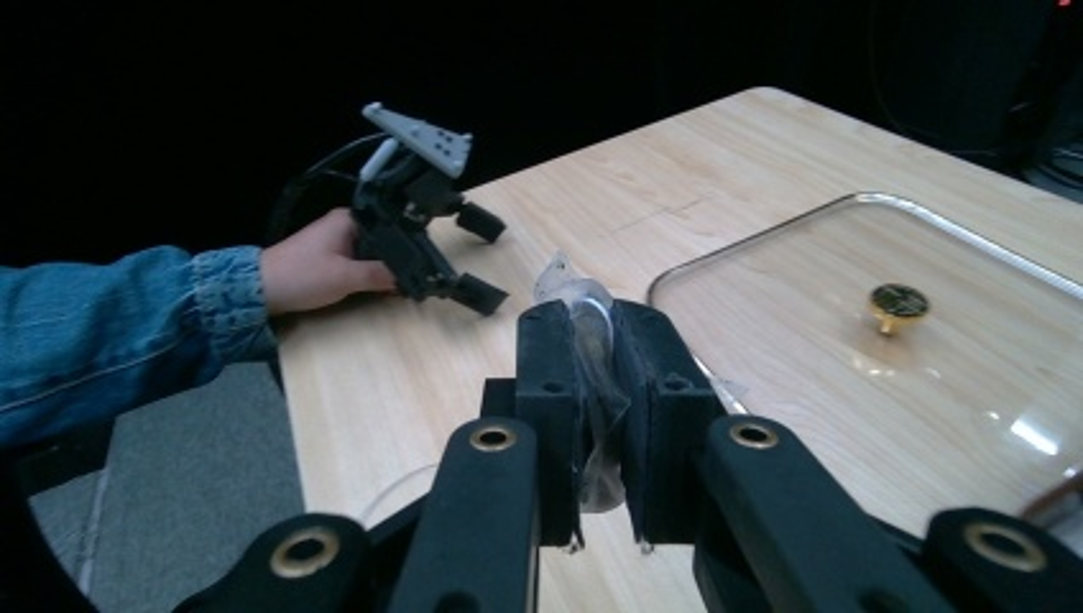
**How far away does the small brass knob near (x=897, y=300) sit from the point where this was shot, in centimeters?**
34.4 cm

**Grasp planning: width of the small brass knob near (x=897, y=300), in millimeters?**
33 mm

